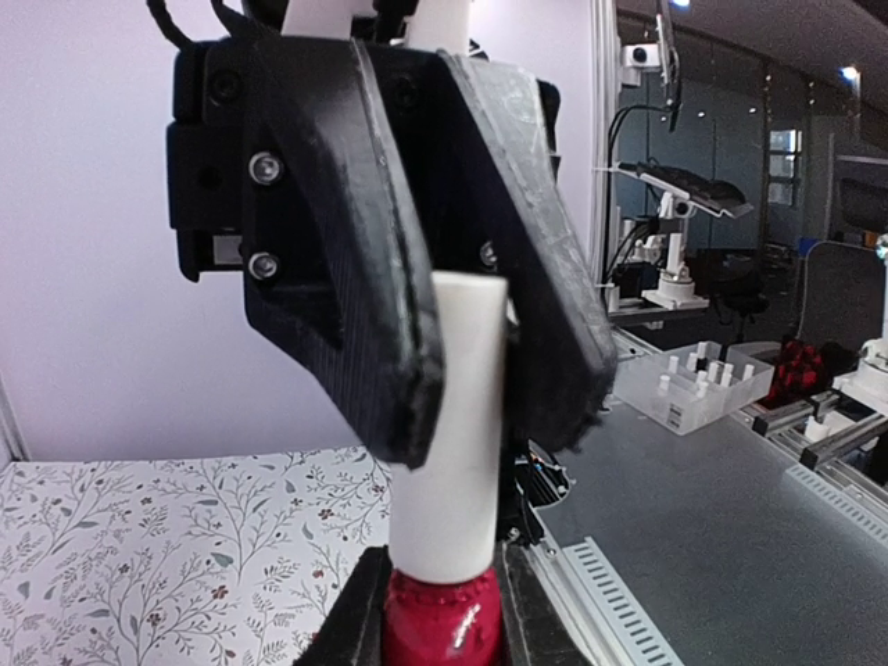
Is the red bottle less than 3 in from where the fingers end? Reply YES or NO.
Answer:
YES
